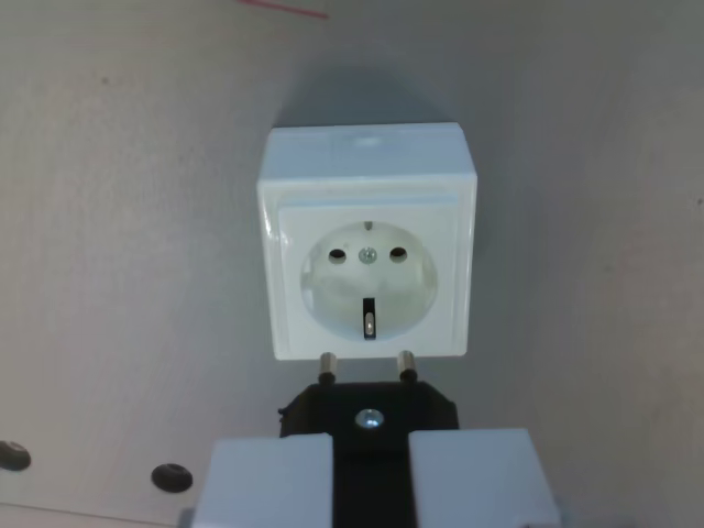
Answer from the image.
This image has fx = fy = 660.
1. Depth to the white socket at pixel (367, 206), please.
Close to 18.4 centimeters.
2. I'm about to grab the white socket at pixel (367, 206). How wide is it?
That'd be about 5.9 centimeters.
